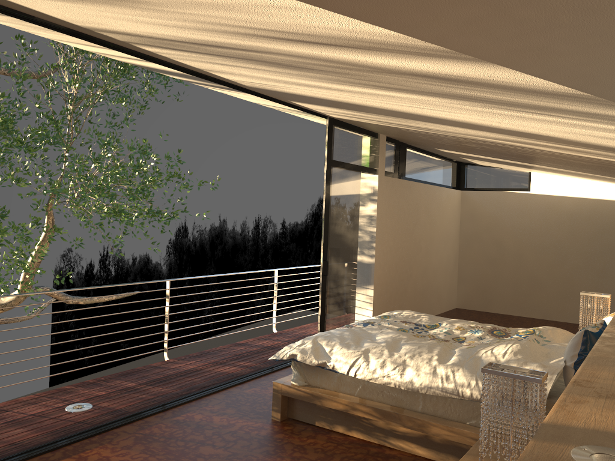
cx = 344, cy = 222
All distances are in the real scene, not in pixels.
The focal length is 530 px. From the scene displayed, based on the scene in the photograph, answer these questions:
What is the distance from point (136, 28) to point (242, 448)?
2499 mm

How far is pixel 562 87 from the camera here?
2.38m

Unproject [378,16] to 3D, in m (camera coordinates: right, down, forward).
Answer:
(0.12, -0.73, 1.88)

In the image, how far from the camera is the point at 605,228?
7.77 m

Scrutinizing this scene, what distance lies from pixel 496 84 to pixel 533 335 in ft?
6.85

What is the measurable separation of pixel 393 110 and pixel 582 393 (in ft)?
9.65

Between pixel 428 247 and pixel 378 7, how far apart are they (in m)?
6.20

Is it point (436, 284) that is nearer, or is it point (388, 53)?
point (388, 53)

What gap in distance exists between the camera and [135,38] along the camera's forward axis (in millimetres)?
3045

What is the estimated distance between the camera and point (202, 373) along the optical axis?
4712 millimetres

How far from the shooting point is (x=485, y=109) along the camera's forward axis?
10.9 feet

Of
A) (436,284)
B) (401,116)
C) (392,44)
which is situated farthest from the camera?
(436,284)

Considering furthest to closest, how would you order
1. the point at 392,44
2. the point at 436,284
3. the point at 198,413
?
the point at 436,284 → the point at 198,413 → the point at 392,44

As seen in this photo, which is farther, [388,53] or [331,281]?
[331,281]

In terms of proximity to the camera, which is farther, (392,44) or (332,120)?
(332,120)

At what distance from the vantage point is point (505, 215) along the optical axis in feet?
28.0

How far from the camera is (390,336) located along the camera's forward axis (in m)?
3.81

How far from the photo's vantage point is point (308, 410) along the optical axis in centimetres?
369

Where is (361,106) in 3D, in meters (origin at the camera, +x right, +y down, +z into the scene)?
(0.13, -0.93, 4.24)

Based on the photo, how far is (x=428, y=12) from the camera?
71.4 inches

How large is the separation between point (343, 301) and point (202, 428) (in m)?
2.57

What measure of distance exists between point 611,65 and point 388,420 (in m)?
2.32

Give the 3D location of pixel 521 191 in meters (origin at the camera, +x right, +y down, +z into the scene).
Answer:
(2.83, -0.50, 8.48)
